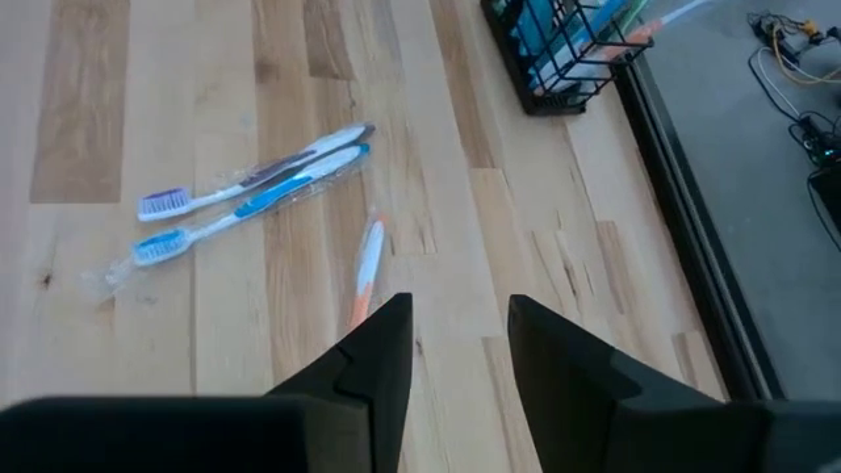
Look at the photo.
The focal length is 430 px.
Question: What depth does the camera see the orange brush seen at (365, 268) at? Use m. No need to be exact.
Answer: 0.32

Question: Camera view: the orange brush seen at (365, 268) left or right of the gripper?
Answer: left

